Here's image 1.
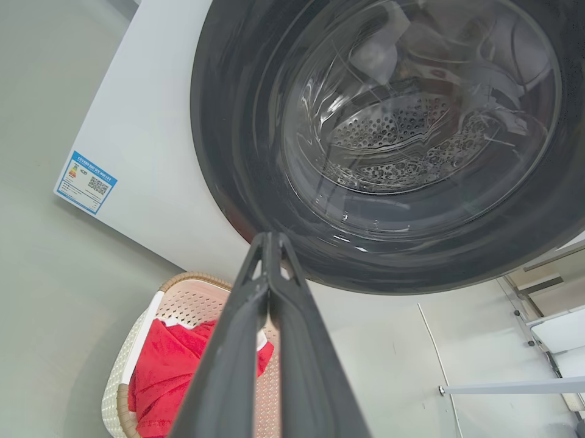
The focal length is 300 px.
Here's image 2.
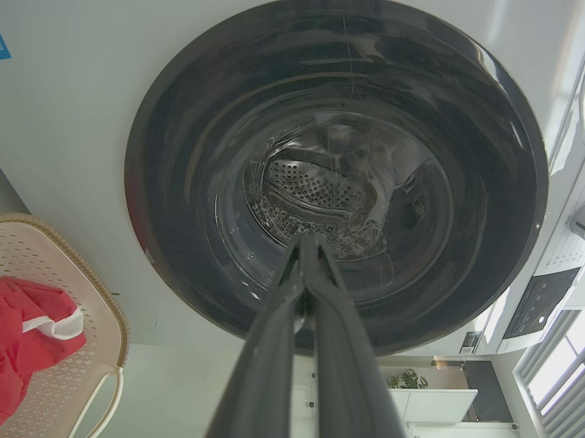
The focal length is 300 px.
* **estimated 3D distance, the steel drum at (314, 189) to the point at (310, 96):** 13.4 cm
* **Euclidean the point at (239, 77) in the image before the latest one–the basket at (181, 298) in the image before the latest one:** 34.7 cm
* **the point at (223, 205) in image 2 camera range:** 40.2 cm
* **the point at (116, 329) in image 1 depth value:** 43.9 cm
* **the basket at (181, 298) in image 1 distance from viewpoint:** 47.2 cm
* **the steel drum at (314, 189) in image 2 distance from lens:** 41.0 cm
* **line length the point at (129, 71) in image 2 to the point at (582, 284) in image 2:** 68.2 cm
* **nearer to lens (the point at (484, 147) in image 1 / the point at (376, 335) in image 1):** the point at (484, 147) in image 1
